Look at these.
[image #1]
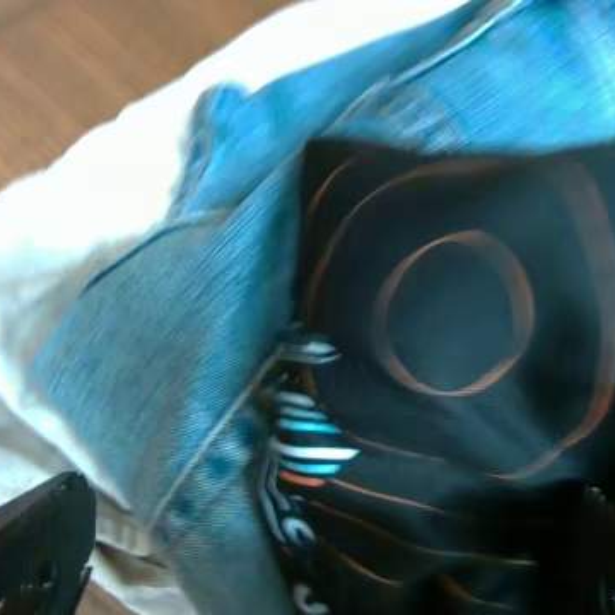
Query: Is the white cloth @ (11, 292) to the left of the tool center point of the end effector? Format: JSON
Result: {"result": true}
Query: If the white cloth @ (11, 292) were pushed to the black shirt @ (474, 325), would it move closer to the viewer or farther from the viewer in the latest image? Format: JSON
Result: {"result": "closer"}
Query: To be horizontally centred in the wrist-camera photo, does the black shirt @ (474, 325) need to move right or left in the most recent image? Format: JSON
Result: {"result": "left"}
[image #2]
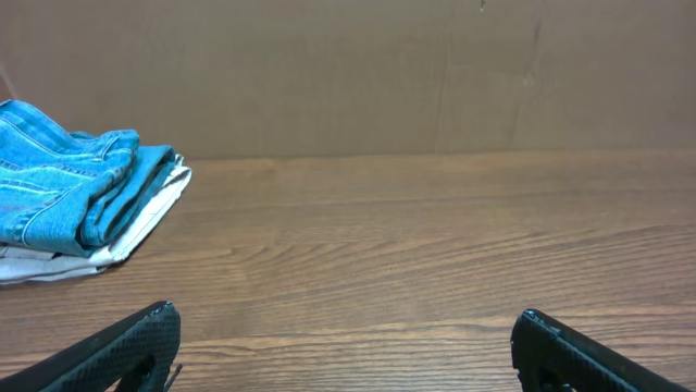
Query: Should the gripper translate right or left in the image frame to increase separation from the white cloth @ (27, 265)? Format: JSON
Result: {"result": "right"}
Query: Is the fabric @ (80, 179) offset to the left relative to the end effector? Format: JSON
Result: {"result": true}
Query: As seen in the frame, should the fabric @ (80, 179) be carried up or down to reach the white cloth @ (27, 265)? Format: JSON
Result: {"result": "down"}
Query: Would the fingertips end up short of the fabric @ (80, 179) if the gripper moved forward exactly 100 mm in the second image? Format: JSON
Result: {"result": true}
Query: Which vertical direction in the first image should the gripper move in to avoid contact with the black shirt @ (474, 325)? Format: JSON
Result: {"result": "down"}
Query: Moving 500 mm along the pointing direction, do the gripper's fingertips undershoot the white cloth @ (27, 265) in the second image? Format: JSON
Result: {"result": false}
